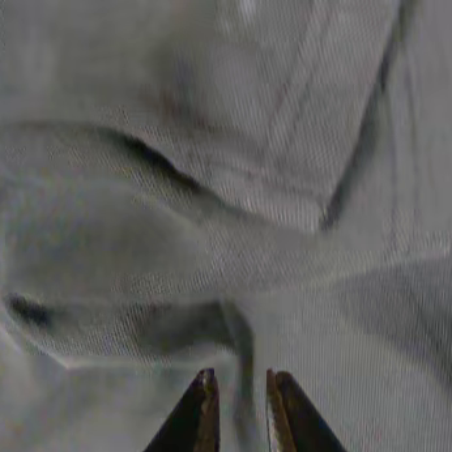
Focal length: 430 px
Is it a move to the right to line the TCP up with the dark fabric at (75, 265)? Return a boolean.
Answer: false
gripper pushed 100 mm where it points... still short of the dark fabric at (75, 265)? Return a boolean.
Answer: false
up or down, end-effector frame, gripper line to the dark fabric at (75, 265), how far
Give it in mm. Use a full sentence.
Answer: Measured in the wrist cam image, the dark fabric at (75, 265)'s vertical distance from the end effector's aim line is 2 mm up.
